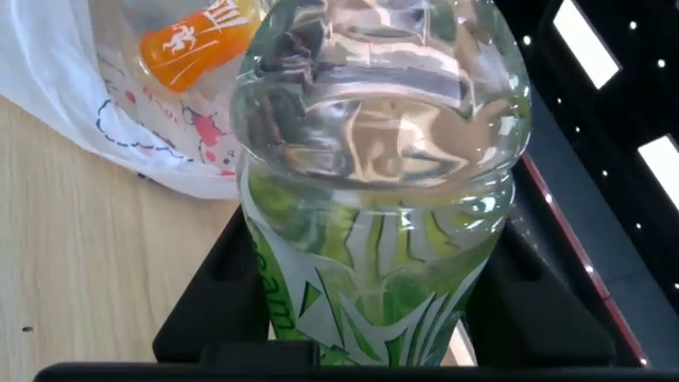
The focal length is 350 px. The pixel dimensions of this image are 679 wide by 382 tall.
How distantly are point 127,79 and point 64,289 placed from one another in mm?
229

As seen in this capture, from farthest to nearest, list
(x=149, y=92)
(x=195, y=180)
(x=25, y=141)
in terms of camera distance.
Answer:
(x=149, y=92)
(x=195, y=180)
(x=25, y=141)

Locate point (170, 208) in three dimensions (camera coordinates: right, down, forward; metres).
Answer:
(-0.157, 0.017, 0.326)

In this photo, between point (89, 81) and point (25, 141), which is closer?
point (25, 141)

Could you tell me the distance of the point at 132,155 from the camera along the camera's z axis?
0.909 ft

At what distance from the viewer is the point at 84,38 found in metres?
0.29

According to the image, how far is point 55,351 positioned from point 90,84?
19.5 cm

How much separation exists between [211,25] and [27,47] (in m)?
0.16

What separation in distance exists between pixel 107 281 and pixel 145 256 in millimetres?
40

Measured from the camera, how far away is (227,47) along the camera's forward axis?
36.8 centimetres

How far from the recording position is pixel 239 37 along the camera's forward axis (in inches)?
14.22

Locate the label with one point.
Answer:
(350, 318)

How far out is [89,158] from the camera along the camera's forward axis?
26.8 cm

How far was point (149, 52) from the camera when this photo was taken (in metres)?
0.36

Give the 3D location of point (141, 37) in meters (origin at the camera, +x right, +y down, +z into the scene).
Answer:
(-0.217, -0.169, 0.383)

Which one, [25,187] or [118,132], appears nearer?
[25,187]

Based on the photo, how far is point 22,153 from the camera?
8.86 inches

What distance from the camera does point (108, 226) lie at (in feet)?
0.85
